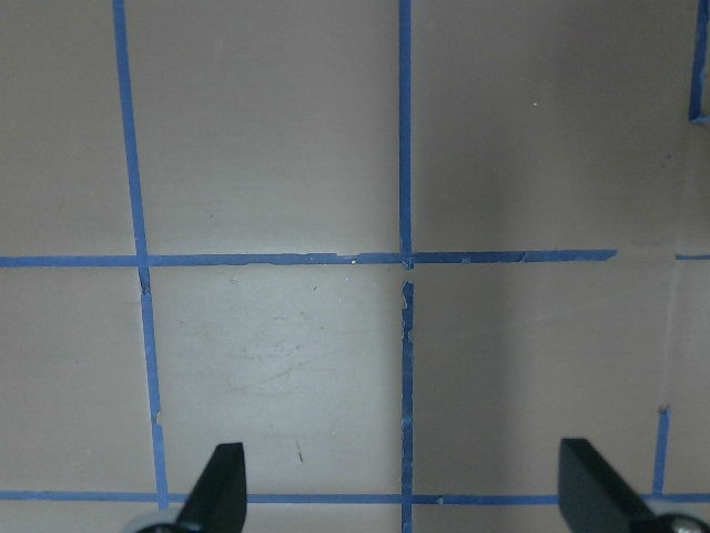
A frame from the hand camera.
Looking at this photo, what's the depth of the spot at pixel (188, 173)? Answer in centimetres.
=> About 45.2 cm.
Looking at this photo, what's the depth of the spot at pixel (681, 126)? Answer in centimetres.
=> About 43.4 cm.
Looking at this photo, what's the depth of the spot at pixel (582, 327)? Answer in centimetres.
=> About 46.7 cm.
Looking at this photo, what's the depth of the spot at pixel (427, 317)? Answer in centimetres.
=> About 46.9 cm.
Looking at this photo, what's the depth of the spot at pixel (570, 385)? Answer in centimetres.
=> About 47.7 cm.
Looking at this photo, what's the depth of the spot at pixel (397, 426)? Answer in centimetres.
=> About 48.9 cm.
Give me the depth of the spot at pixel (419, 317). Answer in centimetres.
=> About 46.9 cm.
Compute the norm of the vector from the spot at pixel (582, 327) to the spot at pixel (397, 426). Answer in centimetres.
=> About 19.4 cm.
